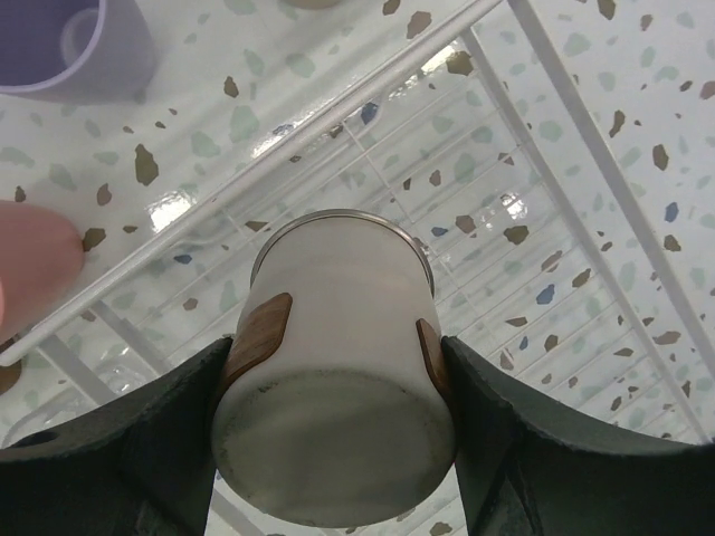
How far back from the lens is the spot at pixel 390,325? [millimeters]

About 114mm

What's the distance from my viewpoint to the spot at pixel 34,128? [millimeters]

About 261mm

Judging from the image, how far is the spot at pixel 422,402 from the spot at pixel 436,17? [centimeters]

About 27.2cm

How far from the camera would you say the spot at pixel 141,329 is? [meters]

About 0.297m

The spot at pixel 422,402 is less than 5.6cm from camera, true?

No

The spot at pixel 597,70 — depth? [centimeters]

About 30.9cm

